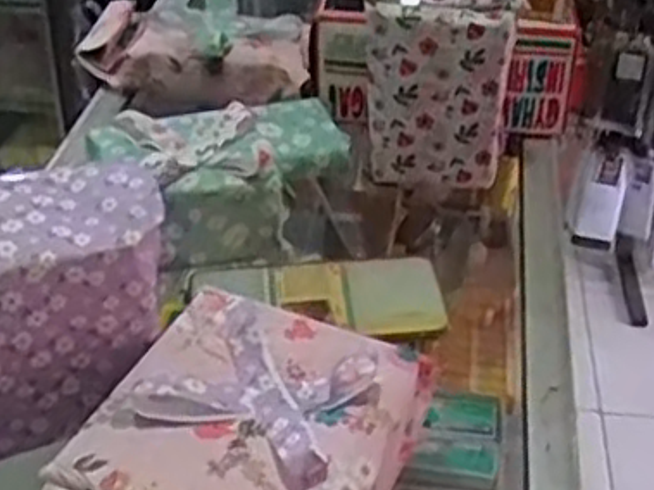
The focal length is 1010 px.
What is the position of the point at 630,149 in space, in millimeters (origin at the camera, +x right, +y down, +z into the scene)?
(636, -201, 2052)

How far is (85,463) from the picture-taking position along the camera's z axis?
1.563ft

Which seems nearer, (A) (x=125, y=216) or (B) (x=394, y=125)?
(A) (x=125, y=216)

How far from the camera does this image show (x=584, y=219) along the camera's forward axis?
7.233 feet

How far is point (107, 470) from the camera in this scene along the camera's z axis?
47.3cm

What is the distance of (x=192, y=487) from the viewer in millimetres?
466

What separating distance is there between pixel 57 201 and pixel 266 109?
0.29m

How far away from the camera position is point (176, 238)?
0.65 meters

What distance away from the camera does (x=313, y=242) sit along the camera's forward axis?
101.3 cm

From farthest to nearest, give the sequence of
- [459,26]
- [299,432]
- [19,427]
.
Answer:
[459,26] → [19,427] → [299,432]

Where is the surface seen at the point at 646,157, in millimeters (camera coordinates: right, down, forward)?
(673, -184, 2064)

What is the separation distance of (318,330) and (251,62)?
34.2cm

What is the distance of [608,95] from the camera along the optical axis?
1.99m

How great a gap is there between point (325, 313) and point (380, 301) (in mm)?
35

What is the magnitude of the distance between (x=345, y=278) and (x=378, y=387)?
145 mm

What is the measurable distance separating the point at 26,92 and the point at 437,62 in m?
1.63

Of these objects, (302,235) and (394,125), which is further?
(302,235)

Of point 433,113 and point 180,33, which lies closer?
point 433,113

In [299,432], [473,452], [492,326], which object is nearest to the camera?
[299,432]

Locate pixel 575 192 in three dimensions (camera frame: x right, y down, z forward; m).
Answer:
(0.545, -0.115, 2.169)

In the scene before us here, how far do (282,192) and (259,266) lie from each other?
5.0cm

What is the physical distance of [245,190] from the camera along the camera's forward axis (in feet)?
2.10

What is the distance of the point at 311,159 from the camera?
0.74m
